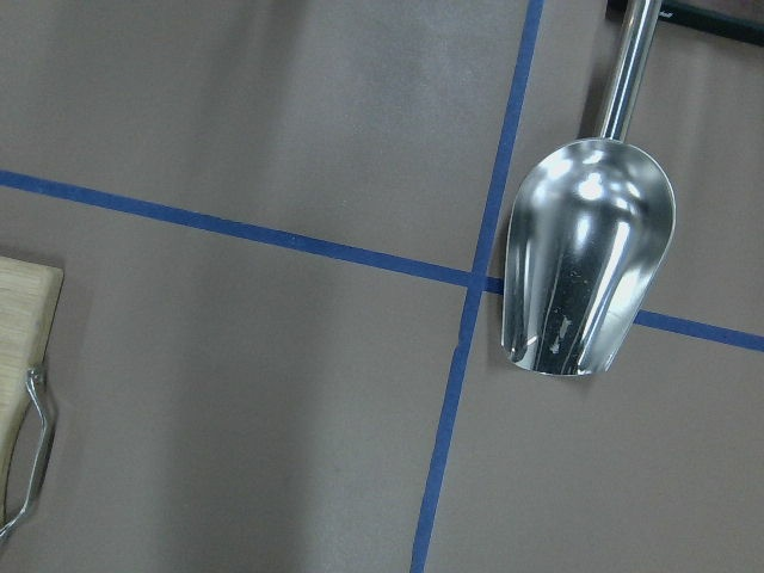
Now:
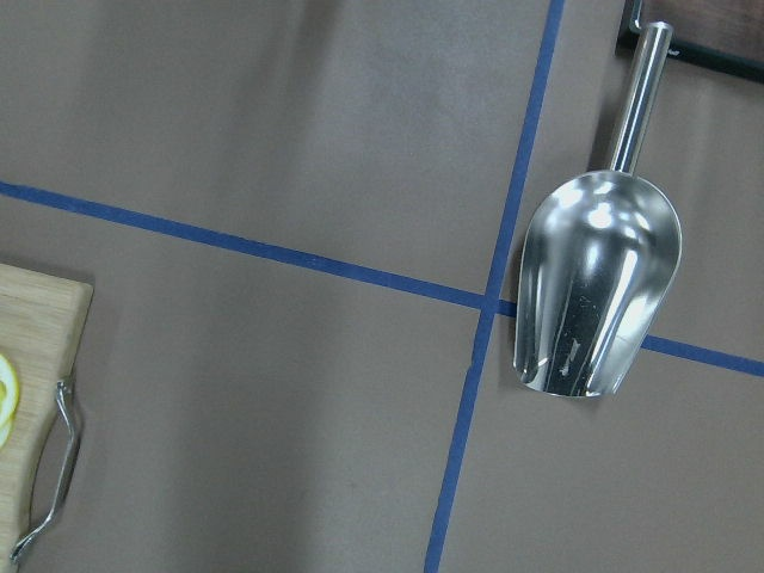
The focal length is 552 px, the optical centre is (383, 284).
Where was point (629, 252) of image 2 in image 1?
[621, 224]
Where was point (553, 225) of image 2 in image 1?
[541, 197]
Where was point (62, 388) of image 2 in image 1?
[33, 376]
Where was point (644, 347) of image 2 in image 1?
[637, 323]
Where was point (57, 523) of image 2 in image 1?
[32, 515]
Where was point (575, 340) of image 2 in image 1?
[566, 317]
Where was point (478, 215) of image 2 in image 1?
[463, 189]
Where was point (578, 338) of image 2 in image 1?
[568, 315]
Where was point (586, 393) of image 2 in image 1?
[577, 371]
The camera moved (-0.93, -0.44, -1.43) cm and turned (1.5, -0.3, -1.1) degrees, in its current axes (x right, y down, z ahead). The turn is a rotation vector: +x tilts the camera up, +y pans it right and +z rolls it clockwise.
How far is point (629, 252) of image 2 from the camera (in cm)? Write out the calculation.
Match in image 1: (621, 224)
Lens distortion: small
With the camera's turn undone = (621, 224) rotated by (-1.5, 0.3, 1.1) degrees = (625, 243)
Parallax in y = 243 - 252 = -9 px, too small to triangulate
Depth ≈ 34.0 cm
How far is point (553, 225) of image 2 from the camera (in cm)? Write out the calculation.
Match in image 1: (541, 197)
Lens distortion: small
With the camera's turn undone = (541, 197) rotated by (-1.5, 0.3, 1.1) degrees = (545, 215)
Parallax in y = 215 - 225 = -10 px
Pixels from centre = 215 - 284 = -69 px
Depth = (focal length × move down - pixels from centre × move ahead) / parallax = (552 × (-0.44) - (-69) × (-1.43)) / (-10) = (-242.88 - 98.67) / (-10) = -341.55 / (-10) = 34.2 cm
